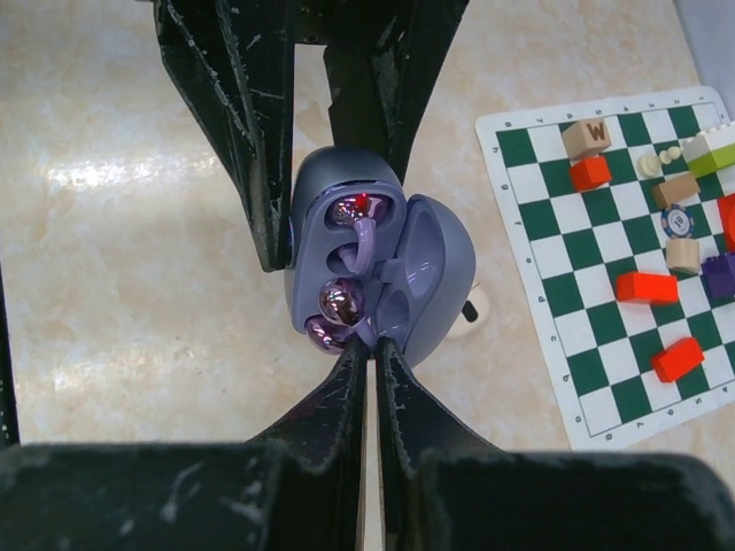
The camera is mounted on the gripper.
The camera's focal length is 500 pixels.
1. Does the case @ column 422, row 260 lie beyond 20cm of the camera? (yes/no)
no
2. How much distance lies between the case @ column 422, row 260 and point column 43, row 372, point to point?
33cm
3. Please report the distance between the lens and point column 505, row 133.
48cm
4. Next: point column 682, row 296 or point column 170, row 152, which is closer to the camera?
point column 170, row 152
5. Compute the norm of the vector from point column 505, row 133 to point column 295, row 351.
29cm
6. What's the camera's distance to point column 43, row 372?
35cm
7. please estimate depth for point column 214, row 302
39cm
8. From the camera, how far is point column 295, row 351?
39cm
